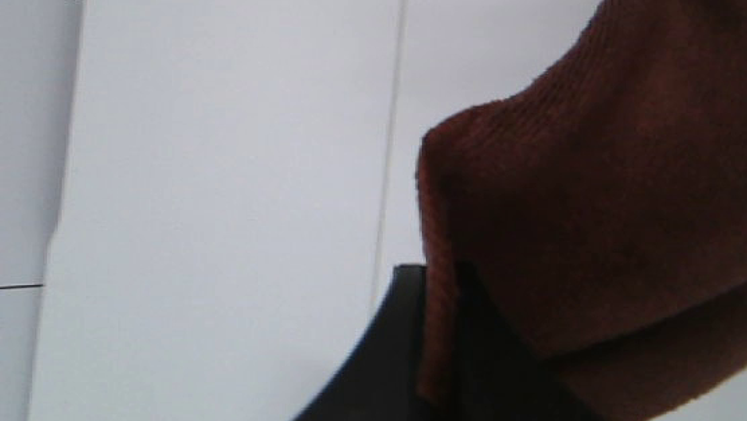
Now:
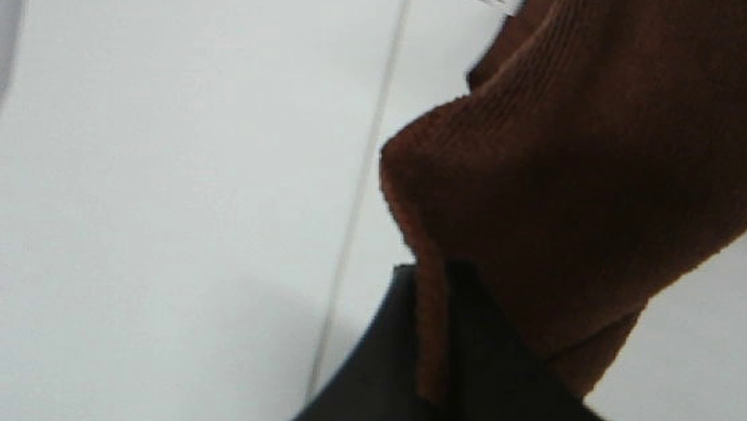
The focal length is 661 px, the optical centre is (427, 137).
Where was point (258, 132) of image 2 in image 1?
[287, 231]
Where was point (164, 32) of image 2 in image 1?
[203, 161]
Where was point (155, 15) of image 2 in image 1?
[195, 147]
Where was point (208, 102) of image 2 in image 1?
[244, 212]
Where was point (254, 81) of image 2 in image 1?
[282, 192]
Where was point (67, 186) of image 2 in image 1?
[117, 296]
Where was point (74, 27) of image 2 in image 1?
[121, 162]
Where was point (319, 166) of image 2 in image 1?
[338, 252]
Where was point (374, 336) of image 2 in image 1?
on the gripper
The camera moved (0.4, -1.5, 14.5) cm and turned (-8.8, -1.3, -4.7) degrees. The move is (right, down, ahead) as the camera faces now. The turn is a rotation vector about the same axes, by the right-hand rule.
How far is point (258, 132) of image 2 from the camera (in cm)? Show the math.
Same point in image 1: (287, 231)
Lens distortion: small
Without the rotation = (287, 231) rotated by (8.8, 1.3, 4.7) degrees = (301, 118)
Shift in x = 301 - 258 = 43 px
Pixels from centre = 301 - 427 = -126 px
Depth = (focal length * move right - pixels from centre * move ahead) / shift = (661 * 0.4 - (-126) * 14.5) / 43 = (264.4 - (-1827)) / 43 = 2091.4 / 43 = 48.6 cm
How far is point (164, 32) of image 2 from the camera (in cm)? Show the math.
Same point in image 1: (203, 161)
Lens distortion: small
Without the rotation = (203, 161) rotated by (8.8, 1.3, 4.7) degrees = (221, 41)
Shift in x = 221 - 164 = 57 px
Pixels from centre = 221 - 427 = -206 px
Depth = (focal length * move right - pixels from centre * move ahead) / shift = (661 * 0.4 - (-206) * 14.5) / 57 = (264.4 - (-2987)) / 57 = 3251.4 / 57 = 57.0 cm
